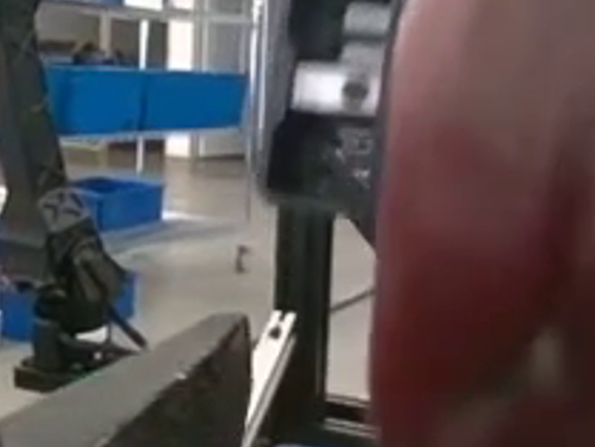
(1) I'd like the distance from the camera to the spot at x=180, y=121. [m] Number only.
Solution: 4.103
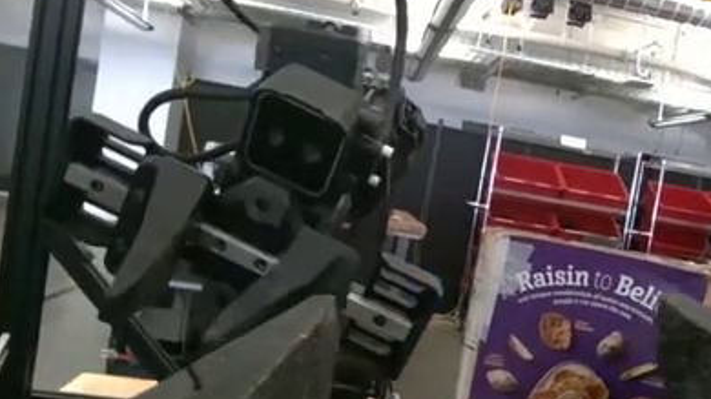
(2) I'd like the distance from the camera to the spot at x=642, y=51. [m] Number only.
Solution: 4.754
